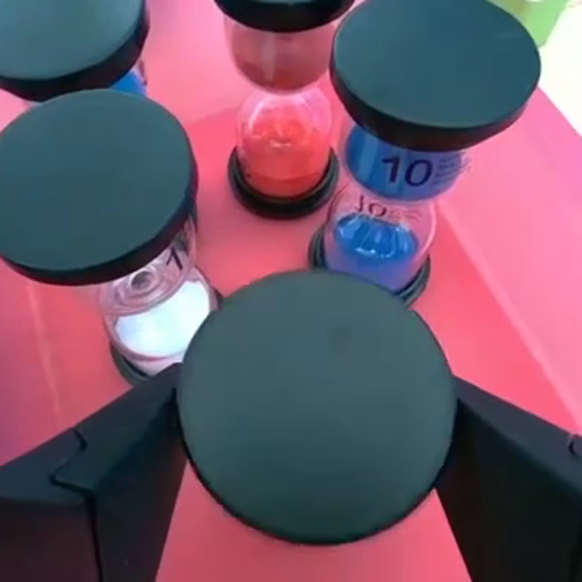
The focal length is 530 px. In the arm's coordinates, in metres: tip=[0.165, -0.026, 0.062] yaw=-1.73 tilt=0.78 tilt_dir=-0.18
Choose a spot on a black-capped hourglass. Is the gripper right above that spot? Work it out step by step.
Black-capped hourglass: at (316, 403)
Where the gripper would land: (302, 387)
Error right in the image ≈ 0.000 m
Error up in the image ≈ -0.010 m
Image right, in the arm's axes = (cos(yaw), sin(yaw)) = (cos(-1.73), sin(-1.73)) = (-0.159, -0.987)
Image up, in the arm's axes = (-sin(yaw), cos(yaw)) = (0.987, -0.159)
Move = error right * image right + error up * image up = 0.000 * (-0.159, -0.987) + (-0.010) * (0.987, -0.159) = (-0.010, 0.002) m
New position = tip + move = (0.165, -0.026) + (-0.010, 0.002) = (0.155, -0.024) m
Length of the move = sqrt((-0.010)^2 + 0.002^2) = 0.010 m
Lined up (within 0.02 m)? 0.010 < 0.02, so yes
